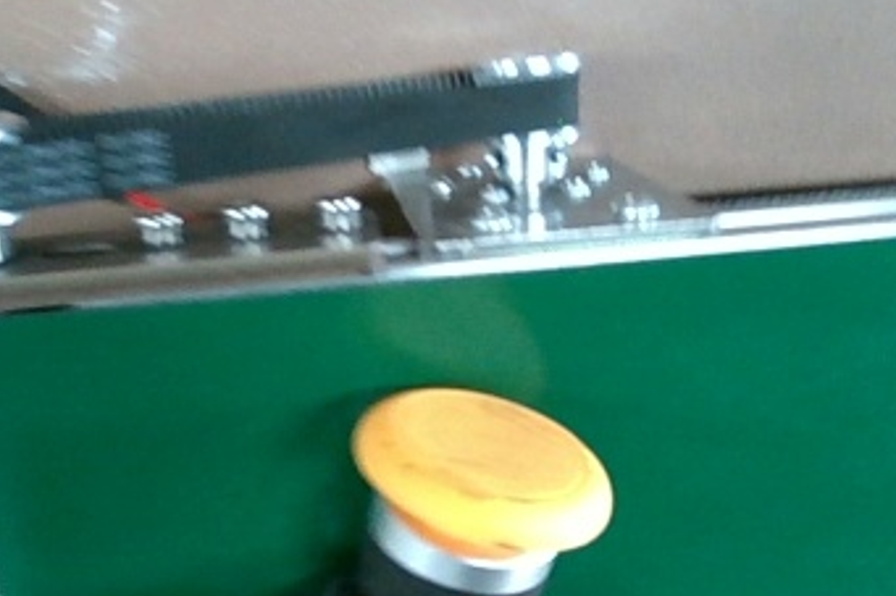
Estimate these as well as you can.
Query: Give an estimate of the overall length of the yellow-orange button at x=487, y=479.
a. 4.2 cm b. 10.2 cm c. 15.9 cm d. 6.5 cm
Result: a
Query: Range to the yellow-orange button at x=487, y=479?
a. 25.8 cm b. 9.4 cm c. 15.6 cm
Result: c
